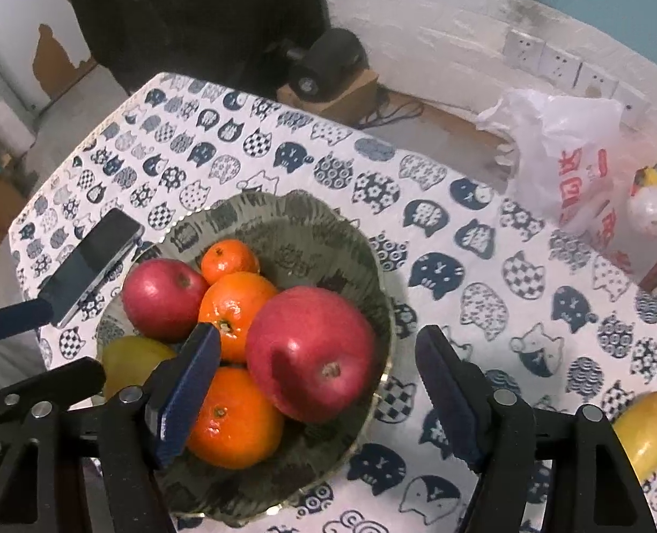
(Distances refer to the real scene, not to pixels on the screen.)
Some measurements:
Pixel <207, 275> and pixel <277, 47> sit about 71.8 cm from each other.
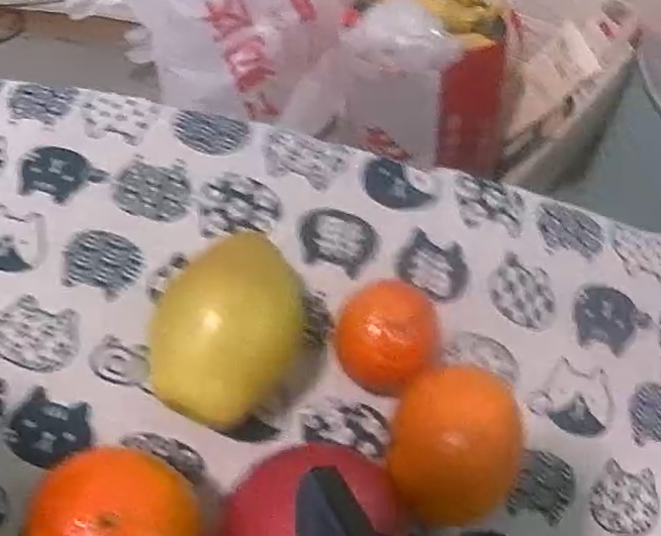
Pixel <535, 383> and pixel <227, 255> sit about 16.7 cm from each other.
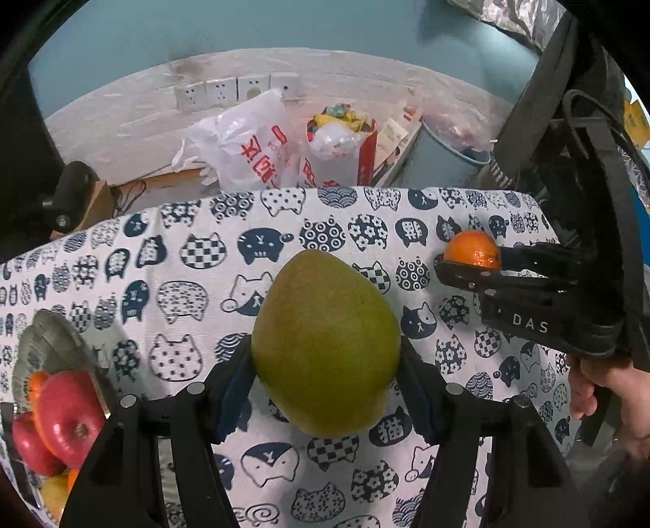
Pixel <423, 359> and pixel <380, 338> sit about 14.7 cm from each other.
